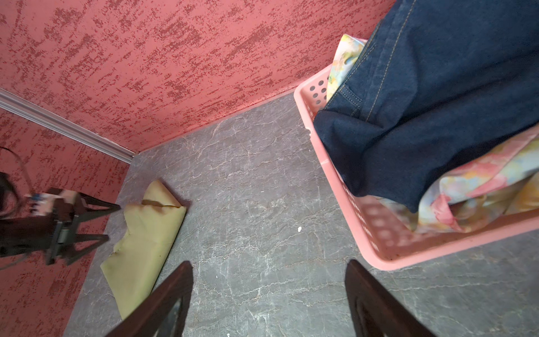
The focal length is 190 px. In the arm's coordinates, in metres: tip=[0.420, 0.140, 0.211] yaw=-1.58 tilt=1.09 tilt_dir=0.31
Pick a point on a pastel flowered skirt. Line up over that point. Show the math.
Pastel flowered skirt: pixel (481, 190)
Going straight down, the gripper lands at: (347, 282)
Gap right in the picture: about 0.138 m
Gap up in the picture: about 0.064 m
Picture right, in the arm's axes = (cos(yaw), sin(yaw)) = (cos(-1.58), sin(-1.58)) = (-0.009, -1.000)
Picture up, in the arm's axes = (-sin(yaw), cos(yaw)) = (1.000, -0.009)
Move = gap right * picture right + gap up * picture up = 0.138 * (-0.009, -1.000) + 0.064 * (1.000, -0.009) = (0.063, -0.139) m
Goal = tip + move = (0.420, 0.140) + (0.063, -0.139) = (0.483, 0.001) m
Length of the move = sqrt(0.063^2 + (-0.139)^2) = 0.153 m
Lined up to begin with (within 0.02 m)? 0.153 >= 0.02, so no
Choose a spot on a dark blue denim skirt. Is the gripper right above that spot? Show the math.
Dark blue denim skirt: pixel (438, 101)
Going straight down, the gripper lands at: (347, 282)
Gap right in the picture: about 0.145 m
Gap up in the picture: about 0.166 m
Picture right, in the arm's axes = (cos(yaw), sin(yaw)) = (cos(-1.58), sin(-1.58)) = (-0.009, -1.000)
Picture up, in the arm's axes = (-sin(yaw), cos(yaw)) = (1.000, -0.009)
Move = gap right * picture right + gap up * picture up = 0.145 * (-0.009, -1.000) + 0.166 * (1.000, -0.009) = (0.165, -0.146) m
Goal = tip + move = (0.420, 0.140) + (0.165, -0.146) = (0.585, -0.006) m
Length of the move = sqrt(0.165^2 + (-0.146)^2) = 0.220 m
Lined up (within 0.02 m)? 0.220 >= 0.02, so no
